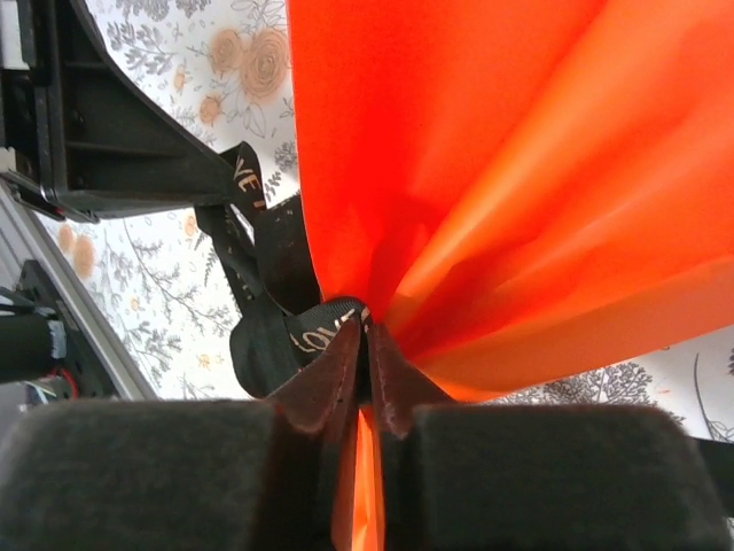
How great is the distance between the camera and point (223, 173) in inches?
8.78

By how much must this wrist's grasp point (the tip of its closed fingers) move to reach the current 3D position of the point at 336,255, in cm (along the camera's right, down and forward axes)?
(-1.0, -2.6, 1.2)

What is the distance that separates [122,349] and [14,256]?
24.6 cm

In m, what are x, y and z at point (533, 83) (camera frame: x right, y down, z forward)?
(0.060, -0.069, 0.163)

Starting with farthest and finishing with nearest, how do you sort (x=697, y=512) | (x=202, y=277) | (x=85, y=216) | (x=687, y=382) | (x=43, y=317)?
(x=43, y=317) → (x=202, y=277) → (x=85, y=216) → (x=687, y=382) → (x=697, y=512)

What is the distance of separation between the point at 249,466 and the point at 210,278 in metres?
0.29

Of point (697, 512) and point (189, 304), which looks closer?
point (697, 512)

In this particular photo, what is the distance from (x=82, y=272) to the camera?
0.41 metres

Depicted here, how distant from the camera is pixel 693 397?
16.0cm

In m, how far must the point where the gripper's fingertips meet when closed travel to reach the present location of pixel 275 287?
0.05

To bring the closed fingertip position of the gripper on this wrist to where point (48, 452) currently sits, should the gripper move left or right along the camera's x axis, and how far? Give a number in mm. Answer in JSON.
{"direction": "left", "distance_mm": 22}

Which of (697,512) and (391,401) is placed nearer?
(697,512)

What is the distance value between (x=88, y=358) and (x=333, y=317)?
340 millimetres

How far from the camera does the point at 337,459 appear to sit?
0.06 m

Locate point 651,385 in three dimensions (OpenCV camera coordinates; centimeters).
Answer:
(10.6, 4.2, 16.7)

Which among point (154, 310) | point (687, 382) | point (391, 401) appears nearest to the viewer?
point (391, 401)

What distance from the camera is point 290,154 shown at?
0.875 ft

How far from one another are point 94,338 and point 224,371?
0.18 metres

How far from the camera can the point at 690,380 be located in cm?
16.0

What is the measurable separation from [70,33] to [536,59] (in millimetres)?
199

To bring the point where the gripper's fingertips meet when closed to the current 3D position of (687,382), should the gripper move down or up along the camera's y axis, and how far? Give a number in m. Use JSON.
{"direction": "down", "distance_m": 0.020}

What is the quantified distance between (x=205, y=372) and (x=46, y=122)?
0.19m

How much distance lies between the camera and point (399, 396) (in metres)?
0.08

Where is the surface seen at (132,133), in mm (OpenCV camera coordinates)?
(-111, -66, 210)

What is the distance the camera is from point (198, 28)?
313 millimetres

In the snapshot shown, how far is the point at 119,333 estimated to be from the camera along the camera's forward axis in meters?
0.38
